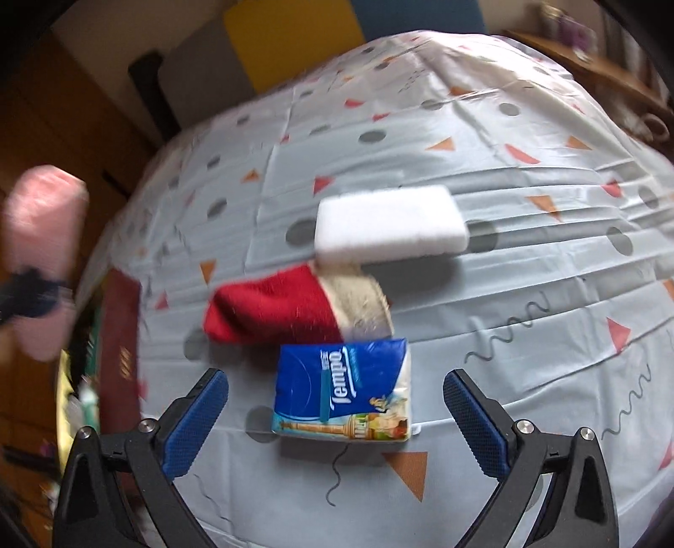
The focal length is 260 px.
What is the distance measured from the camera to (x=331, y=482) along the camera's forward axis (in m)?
0.123

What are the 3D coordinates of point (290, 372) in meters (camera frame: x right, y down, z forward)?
(-0.024, 0.042, 0.135)

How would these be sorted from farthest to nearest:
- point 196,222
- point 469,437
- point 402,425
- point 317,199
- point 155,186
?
point 155,186, point 196,222, point 317,199, point 402,425, point 469,437

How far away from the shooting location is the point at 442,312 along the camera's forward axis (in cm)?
14.6

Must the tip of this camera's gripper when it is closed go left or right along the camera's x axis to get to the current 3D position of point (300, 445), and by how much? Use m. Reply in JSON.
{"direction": "left", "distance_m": 0.022}

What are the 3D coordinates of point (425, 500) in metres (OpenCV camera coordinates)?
(0.049, 0.112, 0.101)

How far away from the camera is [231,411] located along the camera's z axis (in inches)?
6.37

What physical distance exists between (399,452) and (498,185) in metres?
0.205

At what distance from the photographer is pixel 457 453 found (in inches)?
4.27

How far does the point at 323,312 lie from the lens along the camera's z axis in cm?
14.9

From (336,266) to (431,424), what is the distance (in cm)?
10.9

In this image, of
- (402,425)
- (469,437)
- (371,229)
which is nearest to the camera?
(469,437)

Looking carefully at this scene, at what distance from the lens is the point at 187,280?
0.240 metres

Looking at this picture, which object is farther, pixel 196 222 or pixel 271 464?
pixel 196 222

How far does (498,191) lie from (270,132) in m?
0.356

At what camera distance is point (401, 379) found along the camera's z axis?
11.5 cm

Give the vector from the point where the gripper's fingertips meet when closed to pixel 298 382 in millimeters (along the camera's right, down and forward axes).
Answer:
(-20, 10, 2)

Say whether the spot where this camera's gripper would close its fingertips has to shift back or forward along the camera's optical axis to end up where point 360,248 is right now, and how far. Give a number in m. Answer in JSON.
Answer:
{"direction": "forward", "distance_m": 0.023}

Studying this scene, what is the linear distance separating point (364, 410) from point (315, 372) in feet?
0.107

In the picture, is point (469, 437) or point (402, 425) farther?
point (402, 425)

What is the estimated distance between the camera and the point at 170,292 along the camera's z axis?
9.57 inches

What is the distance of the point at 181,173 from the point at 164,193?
0.052 metres

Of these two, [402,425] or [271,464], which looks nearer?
[402,425]

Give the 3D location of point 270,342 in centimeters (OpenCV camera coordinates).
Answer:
(-4.1, 3.0, 15.9)

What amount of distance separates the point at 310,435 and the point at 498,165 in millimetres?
249

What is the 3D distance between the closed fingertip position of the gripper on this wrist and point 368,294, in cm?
4.5

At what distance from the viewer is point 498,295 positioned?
0.449 ft
